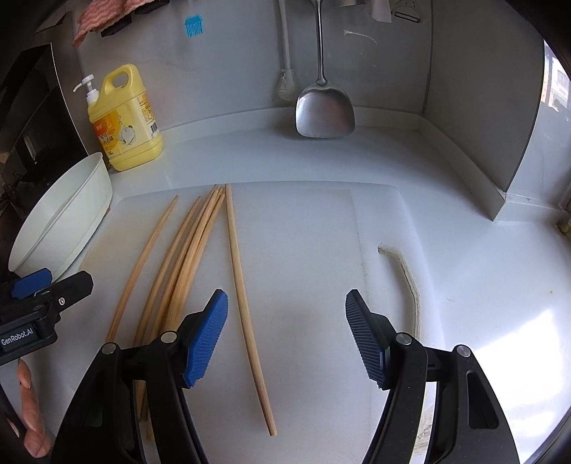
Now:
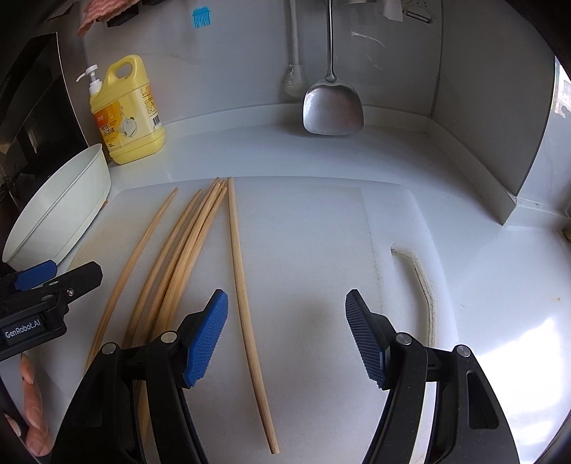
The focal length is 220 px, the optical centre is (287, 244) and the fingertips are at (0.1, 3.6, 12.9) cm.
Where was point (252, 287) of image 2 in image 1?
[252, 287]
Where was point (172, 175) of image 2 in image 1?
[172, 182]
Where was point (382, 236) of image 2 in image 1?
[370, 235]
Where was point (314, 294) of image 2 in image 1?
[313, 293]
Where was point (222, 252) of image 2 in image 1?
[223, 255]
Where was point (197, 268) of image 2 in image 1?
[201, 270]
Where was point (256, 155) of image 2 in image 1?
[252, 160]
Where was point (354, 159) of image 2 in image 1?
[346, 161]
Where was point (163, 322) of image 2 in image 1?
[170, 323]
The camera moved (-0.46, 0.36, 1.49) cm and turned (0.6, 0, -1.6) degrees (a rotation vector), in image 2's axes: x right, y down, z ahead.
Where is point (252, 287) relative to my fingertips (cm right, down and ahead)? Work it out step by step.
Same point in image 1: (252, 287)
Lens distortion: small
With the camera's turn undone = (252, 287) rotated by (-0.6, 0, 1.6) degrees = (251, 288)
Parallax in x = 251 - 252 = -1 px, too small to triangulate
Estimated depth ~ 14.6 cm
Right of the camera = (x - centre x) * depth / focal length = (252 - 287) * 14.6 / 220 = -2.3 cm
Down from the camera = (y - centre y) * depth / focal length = (287 - 244) * 14.6 / 220 = 2.9 cm
Offset = (right, down, depth) - fingertips = (-2.3, 2.9, 14.6) - (0.1, 3.6, 12.9) = (-2.4, -0.7, 1.7) cm
Between the fingers? no
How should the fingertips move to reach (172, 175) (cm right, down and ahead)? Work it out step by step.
Same point in image 1: (172, 182)
Lens distortion: too large to triangulate
Estimated depth ~ 27.4 cm
Right of the camera ~ -16.4 cm
Down from the camera ~ -9.8 cm
Offset = (right, down, depth) - fingertips = (-16.4, -9.8, 27.4) - (0.1, 3.6, 12.9) = (-16.5, -13.4, 14.5) cm
Between the fingers? no
